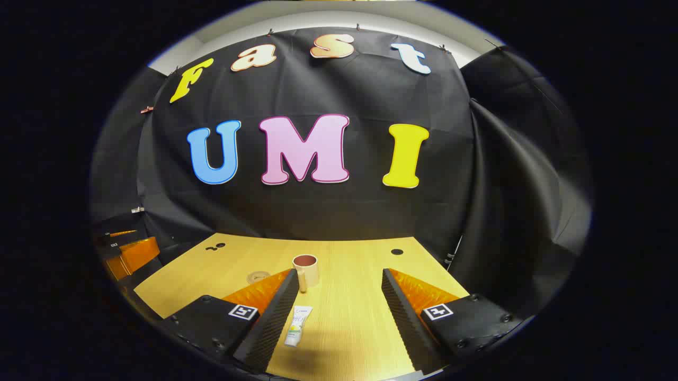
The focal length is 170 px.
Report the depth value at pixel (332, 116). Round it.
0.60 meters

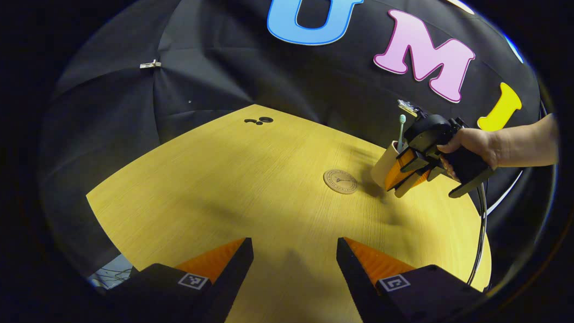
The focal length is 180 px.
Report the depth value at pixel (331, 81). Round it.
0.55 meters

